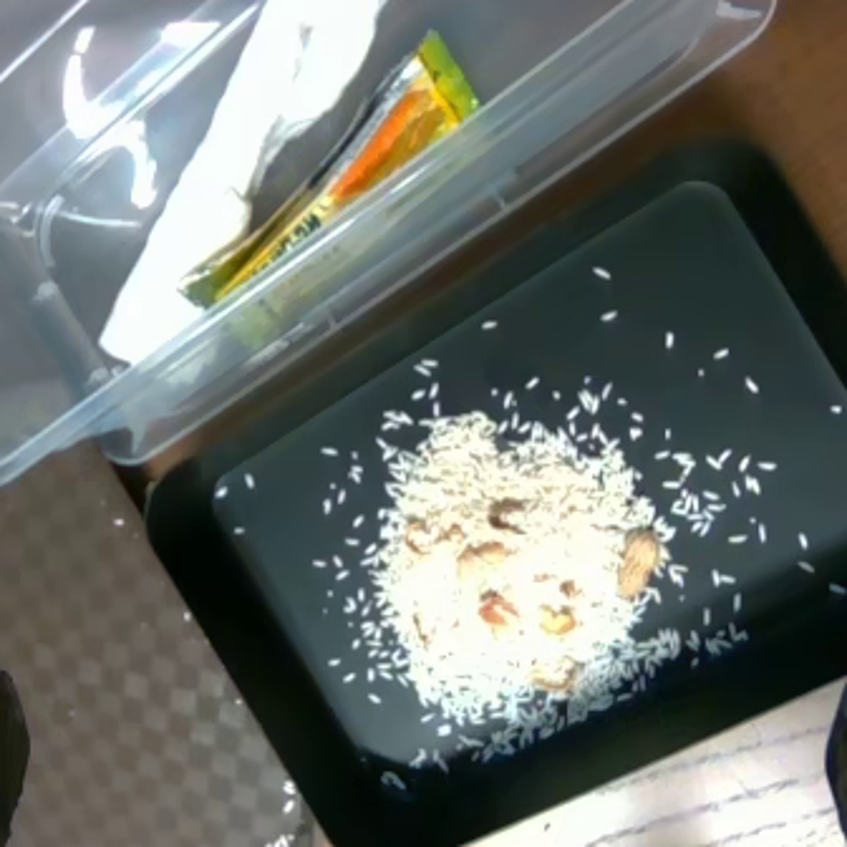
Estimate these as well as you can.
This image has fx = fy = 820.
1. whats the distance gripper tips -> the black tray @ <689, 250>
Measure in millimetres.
Straight-line range from the fingertips to the black tray @ <689, 250>: 258 millimetres.
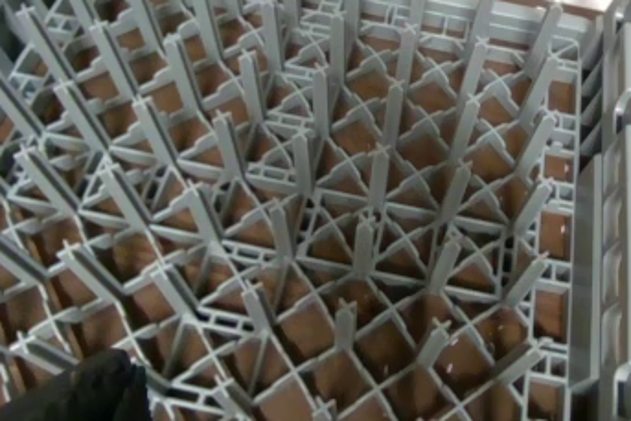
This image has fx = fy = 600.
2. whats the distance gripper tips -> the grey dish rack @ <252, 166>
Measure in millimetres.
Straight-line range from the fingertips to the grey dish rack @ <252, 166>: 379 millimetres.
